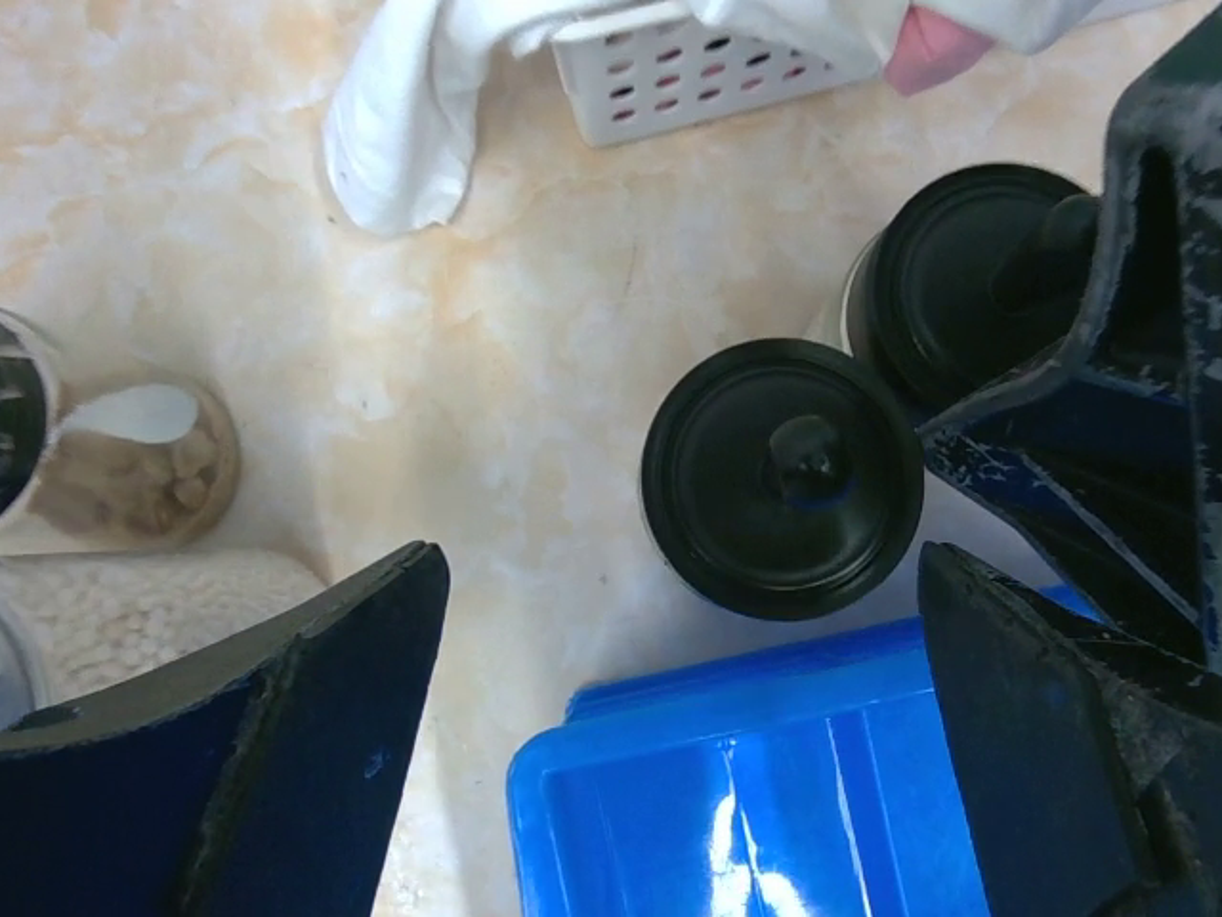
The breadth of the black cap at column 779, row 453 is about 6.0 centimetres.
Straight-line distance, the black cap at column 779, row 453 to the white basket at column 661, row 75: 16.5 centimetres.
The z-distance from the camera to the white basket at column 661, row 75 is 25.5 centimetres.
Measured from the camera, the black cap at column 779, row 453 is 14.1 centimetres away.
